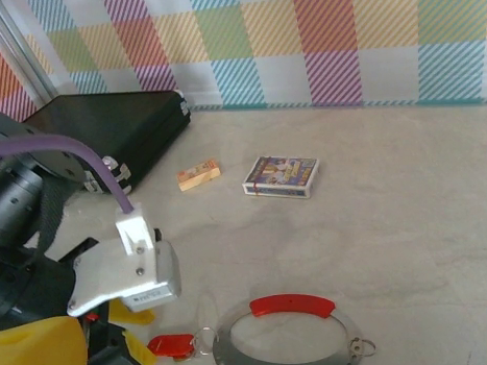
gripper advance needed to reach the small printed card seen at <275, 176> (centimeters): 40.2
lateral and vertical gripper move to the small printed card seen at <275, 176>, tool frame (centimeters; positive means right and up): [-1.0, -15.0]
